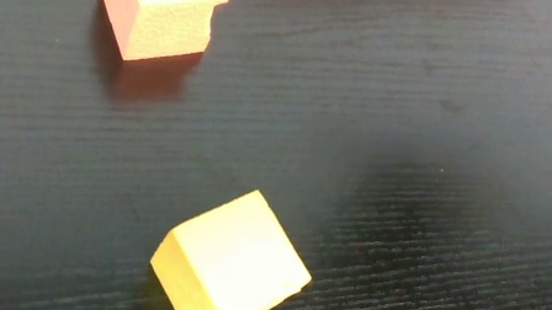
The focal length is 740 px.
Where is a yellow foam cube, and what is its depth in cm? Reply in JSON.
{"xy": [227, 265], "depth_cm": 24.3}
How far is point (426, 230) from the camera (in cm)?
31.8
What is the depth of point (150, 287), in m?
0.273
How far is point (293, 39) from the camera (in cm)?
33.8
